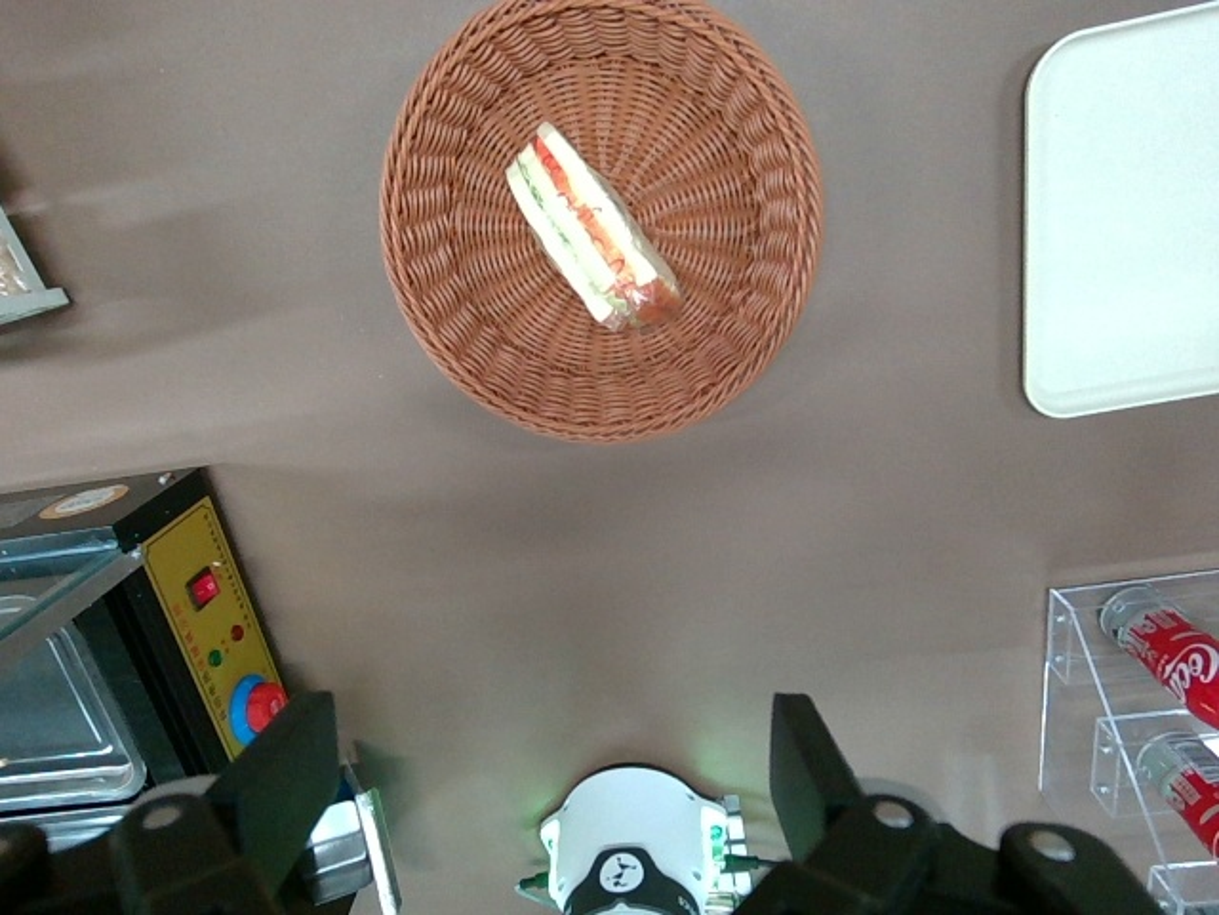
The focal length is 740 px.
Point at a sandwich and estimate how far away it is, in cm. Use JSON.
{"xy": [593, 229], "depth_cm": 44.5}
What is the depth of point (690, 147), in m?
0.504
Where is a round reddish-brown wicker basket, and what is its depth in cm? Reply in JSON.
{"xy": [479, 325], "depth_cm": 55.3}
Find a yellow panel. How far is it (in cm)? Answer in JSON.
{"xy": [200, 610], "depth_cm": 58.7}
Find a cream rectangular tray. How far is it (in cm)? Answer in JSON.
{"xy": [1124, 229], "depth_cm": 52.4}
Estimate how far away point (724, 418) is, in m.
0.589
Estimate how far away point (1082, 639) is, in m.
0.642
